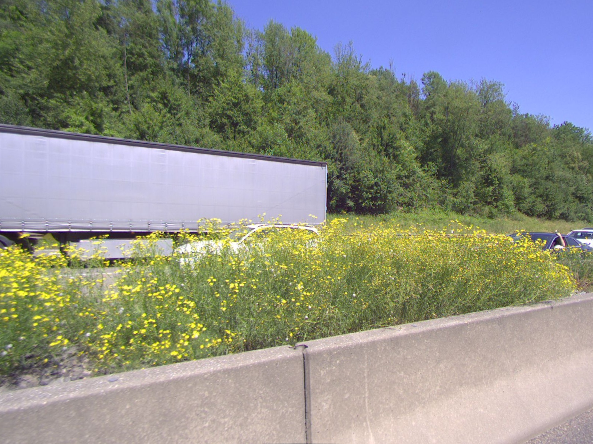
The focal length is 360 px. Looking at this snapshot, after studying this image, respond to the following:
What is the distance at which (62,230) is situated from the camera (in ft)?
41.5

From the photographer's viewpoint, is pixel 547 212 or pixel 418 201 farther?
pixel 547 212

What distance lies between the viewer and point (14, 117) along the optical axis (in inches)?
906

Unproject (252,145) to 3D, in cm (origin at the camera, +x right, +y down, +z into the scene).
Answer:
(-428, -723, 3602)

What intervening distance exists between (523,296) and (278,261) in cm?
225

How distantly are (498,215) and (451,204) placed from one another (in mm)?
6316

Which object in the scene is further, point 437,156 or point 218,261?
point 437,156

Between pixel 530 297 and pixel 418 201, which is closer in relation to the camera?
pixel 530 297

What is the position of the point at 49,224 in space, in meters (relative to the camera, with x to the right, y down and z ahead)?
(-7.23, 0.08, 10.85)

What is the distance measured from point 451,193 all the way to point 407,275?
51.1m

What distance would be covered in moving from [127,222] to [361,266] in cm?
1081

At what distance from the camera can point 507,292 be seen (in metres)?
3.07

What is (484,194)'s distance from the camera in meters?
59.6

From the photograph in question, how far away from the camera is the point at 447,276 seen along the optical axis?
3.05 metres

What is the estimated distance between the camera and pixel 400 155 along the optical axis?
42692 mm

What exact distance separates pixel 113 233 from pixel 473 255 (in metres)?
11.5

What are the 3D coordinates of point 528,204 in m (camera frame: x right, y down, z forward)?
(37.55, -2.70, 58.36)

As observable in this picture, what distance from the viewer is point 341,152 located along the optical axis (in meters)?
35.3

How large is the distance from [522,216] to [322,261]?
59.0 meters

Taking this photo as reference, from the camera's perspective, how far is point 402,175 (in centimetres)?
4459

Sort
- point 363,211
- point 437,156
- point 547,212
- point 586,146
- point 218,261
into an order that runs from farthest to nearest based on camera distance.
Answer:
point 586,146 > point 547,212 > point 437,156 > point 363,211 > point 218,261

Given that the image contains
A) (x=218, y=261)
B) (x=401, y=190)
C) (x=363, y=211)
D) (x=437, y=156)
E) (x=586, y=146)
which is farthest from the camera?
(x=586, y=146)

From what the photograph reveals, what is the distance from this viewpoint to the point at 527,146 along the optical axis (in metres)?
70.8
